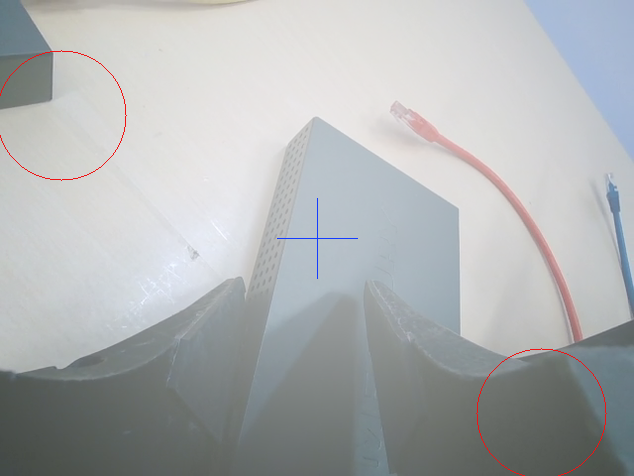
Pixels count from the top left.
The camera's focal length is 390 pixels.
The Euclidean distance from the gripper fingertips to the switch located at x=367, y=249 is three centimetres.
